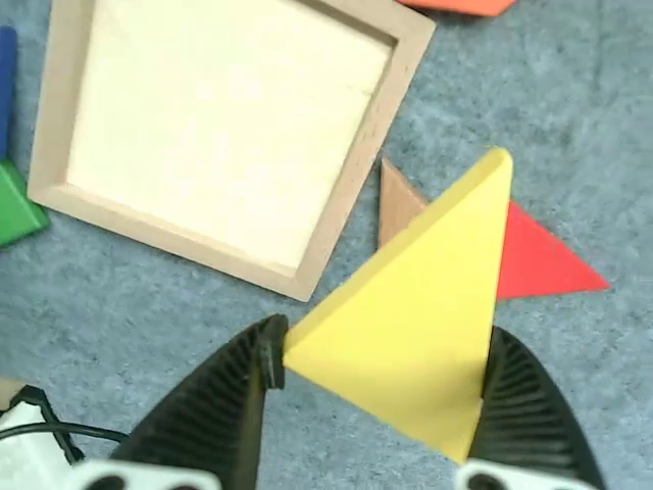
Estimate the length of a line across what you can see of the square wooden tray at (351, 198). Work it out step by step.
True span ≈ 12.2 cm
Edge pixels: (46, 40), (374, 161)
Span in pixels = √((374 - 46)² + (161 - 40)²) = 350 px
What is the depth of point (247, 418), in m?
0.09
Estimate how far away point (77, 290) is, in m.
0.21
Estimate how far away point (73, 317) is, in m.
0.22
